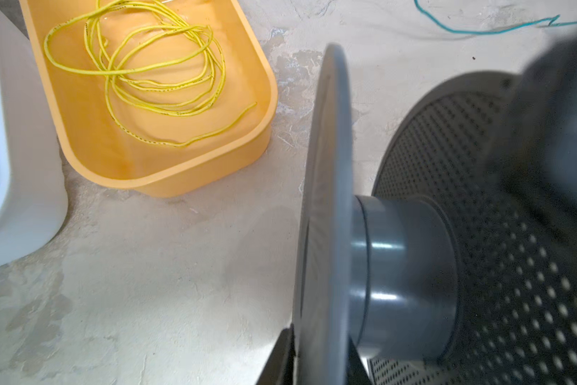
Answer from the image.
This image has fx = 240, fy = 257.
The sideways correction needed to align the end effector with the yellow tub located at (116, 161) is 0.183 m left.
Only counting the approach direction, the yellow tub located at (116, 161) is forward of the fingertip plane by 0.159 m.
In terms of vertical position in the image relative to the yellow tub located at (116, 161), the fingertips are further down.
